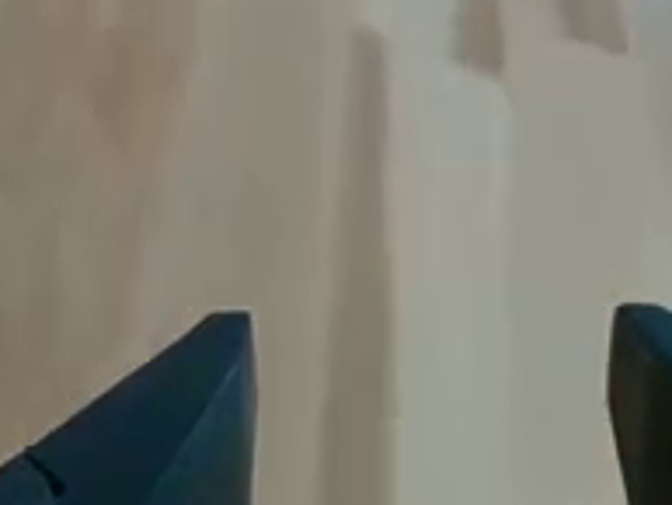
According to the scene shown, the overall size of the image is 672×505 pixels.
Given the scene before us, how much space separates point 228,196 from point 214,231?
0.01 m

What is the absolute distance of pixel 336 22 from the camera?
300mm

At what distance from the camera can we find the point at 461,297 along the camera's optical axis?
271 mm

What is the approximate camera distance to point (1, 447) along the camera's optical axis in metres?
0.21

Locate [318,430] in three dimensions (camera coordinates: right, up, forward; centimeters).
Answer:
(-0.4, -3.6, 23.9)

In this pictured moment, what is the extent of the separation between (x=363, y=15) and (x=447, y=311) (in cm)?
9.0

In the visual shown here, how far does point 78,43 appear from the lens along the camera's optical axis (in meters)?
0.26

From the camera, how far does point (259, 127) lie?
0.27m

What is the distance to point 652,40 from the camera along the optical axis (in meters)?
0.35

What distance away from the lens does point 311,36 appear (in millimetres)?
295

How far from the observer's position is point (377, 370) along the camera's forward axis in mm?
252

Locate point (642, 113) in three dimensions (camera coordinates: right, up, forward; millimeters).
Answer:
(90, 41, 330)

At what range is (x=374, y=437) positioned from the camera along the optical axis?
24.3cm

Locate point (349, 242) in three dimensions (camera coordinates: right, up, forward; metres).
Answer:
(0.003, 0.003, 0.266)
